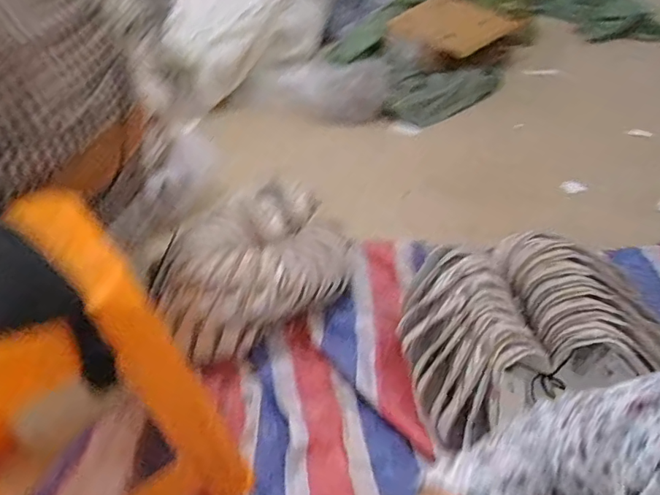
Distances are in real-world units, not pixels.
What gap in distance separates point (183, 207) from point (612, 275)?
1.034 m

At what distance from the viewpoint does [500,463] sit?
1.210ft

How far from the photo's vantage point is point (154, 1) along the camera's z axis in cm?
177.2

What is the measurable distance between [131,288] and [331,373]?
465mm

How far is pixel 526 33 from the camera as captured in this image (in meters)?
2.057

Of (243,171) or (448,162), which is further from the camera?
(448,162)

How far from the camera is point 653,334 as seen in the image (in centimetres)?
91.9

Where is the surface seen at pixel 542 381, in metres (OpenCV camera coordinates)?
(0.364, 0.229, 0.915)

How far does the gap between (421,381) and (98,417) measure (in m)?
0.505

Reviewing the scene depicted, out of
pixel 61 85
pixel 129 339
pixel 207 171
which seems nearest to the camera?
pixel 129 339

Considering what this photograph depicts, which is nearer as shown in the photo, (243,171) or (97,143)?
(97,143)

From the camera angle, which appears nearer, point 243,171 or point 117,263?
point 117,263

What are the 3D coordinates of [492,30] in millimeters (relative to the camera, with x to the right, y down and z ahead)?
(617, -826, 2034)

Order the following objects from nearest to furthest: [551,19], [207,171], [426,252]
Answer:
[426,252], [207,171], [551,19]

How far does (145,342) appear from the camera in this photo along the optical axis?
695mm

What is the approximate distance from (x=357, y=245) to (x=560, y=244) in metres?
0.425

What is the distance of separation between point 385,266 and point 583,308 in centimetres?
42.6

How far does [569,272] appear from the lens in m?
0.986

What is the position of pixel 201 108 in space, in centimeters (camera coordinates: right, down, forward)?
(-45.2, -49.0, 188.6)

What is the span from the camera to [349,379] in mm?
999

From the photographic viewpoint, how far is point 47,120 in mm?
746

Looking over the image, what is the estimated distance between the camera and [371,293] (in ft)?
3.771
